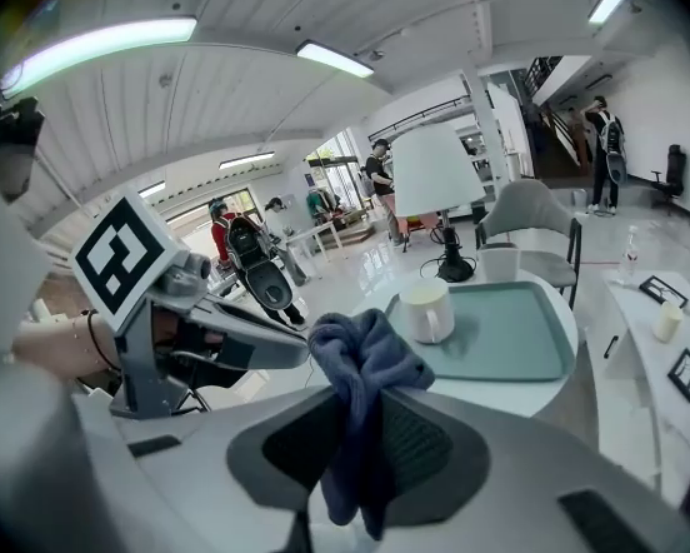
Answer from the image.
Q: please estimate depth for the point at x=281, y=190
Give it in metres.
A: 4.550
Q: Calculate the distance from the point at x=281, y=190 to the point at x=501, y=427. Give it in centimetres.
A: 530.4
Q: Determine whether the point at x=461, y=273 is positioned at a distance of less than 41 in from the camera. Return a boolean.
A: True
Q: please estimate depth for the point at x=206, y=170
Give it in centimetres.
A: 303.9
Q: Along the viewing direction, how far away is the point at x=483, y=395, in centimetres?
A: 18.1
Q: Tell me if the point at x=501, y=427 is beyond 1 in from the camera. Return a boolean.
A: True
